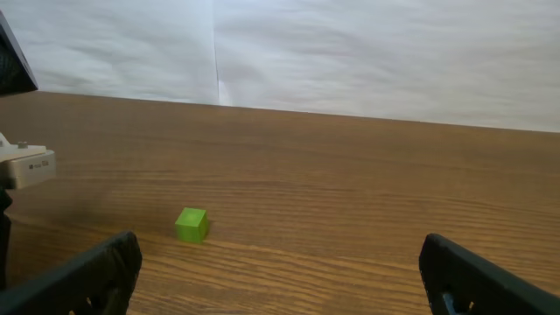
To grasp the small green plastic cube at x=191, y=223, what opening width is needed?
0.035 m
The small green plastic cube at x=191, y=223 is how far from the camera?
0.305 m
